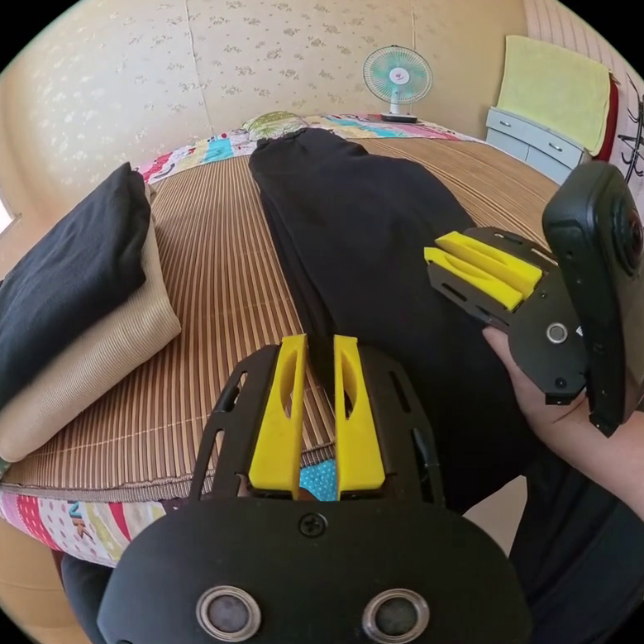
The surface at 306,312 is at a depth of 10.0 in.
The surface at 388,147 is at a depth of 29.2 in.
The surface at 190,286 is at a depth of 12.1 in.
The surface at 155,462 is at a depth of 6.2 in.
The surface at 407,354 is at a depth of 8.0 in.
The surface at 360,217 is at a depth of 13.0 in.
